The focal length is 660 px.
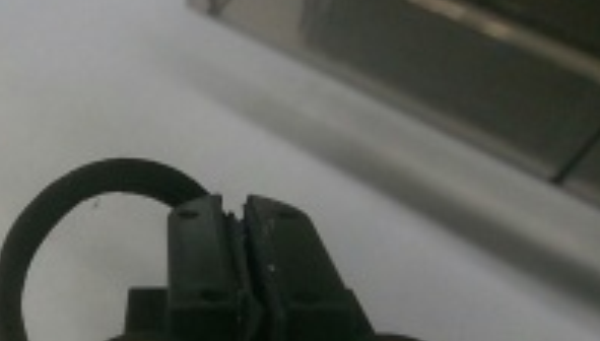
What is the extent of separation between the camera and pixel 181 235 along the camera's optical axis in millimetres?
94

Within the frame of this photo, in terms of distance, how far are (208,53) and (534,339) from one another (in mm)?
130

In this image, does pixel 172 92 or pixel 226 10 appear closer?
pixel 226 10

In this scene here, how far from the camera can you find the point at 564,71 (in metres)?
0.10

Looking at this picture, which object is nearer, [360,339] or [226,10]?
[360,339]

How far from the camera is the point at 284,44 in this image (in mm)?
133

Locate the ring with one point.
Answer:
(31, 266)

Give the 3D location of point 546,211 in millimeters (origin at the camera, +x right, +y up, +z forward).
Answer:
(68, -12, 205)

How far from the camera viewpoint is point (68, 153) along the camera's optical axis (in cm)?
19.8

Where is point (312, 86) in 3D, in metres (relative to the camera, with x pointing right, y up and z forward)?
(0.003, 0.027, 0.222)

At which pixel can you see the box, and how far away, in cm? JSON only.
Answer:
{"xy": [510, 22], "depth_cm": 10.5}

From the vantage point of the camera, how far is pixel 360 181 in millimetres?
205

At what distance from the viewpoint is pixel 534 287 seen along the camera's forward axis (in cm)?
19.2

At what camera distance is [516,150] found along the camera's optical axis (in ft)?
0.41

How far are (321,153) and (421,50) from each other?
0.09 m

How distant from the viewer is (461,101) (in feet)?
0.40

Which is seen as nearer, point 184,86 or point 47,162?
point 47,162

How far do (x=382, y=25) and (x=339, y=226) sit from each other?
3.51 inches
